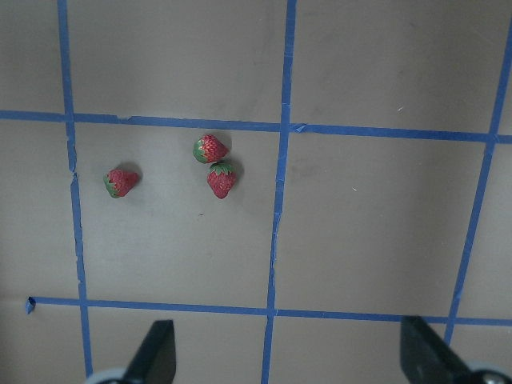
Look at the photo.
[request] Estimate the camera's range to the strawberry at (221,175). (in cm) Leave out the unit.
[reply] 40.6
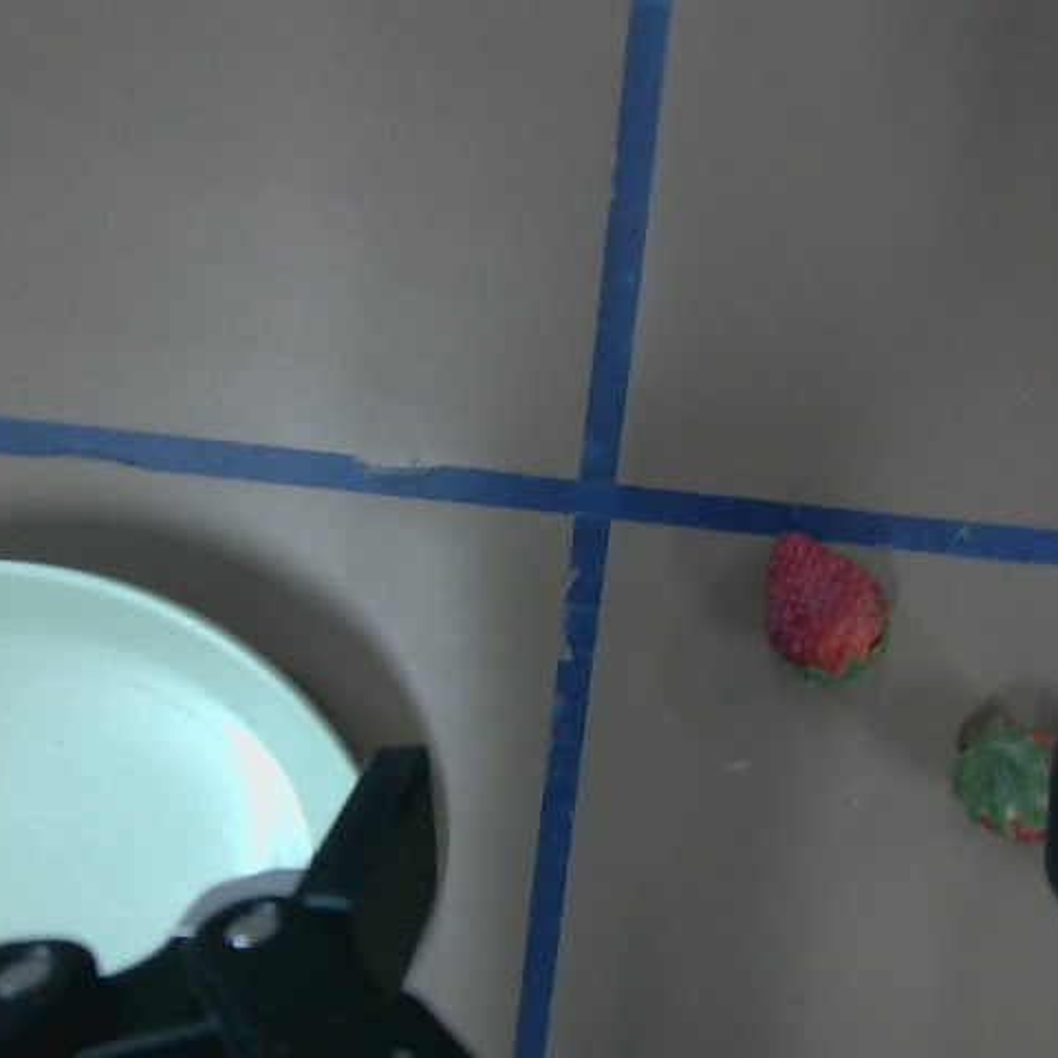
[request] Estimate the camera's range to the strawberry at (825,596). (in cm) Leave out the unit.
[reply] 25.7
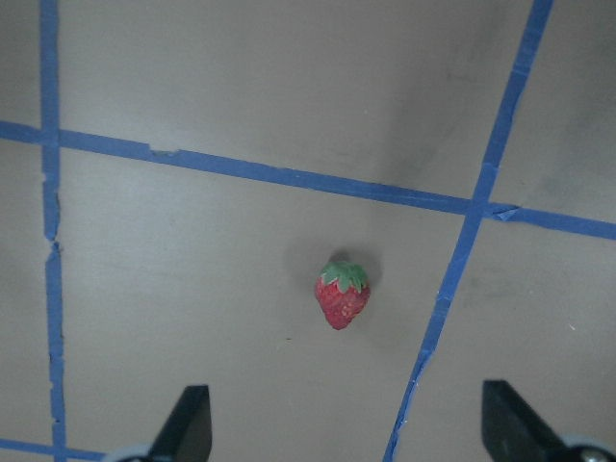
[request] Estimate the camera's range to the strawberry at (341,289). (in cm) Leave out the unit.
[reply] 24.9
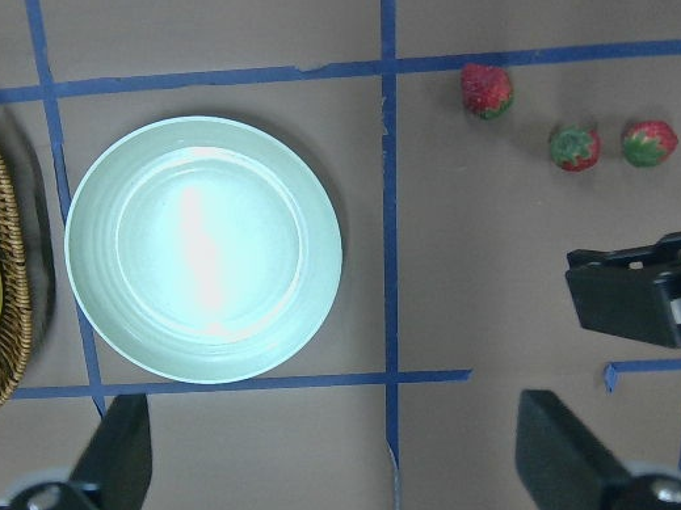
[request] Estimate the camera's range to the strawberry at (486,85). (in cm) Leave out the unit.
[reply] 39.7
